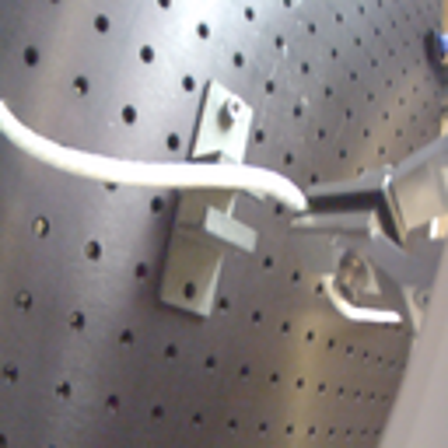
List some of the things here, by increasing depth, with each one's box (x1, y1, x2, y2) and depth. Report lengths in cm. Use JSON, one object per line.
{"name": "silver metal bracket", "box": [161, 80, 256, 318], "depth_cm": 15.5}
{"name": "metal screw", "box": [224, 94, 245, 122], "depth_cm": 19.0}

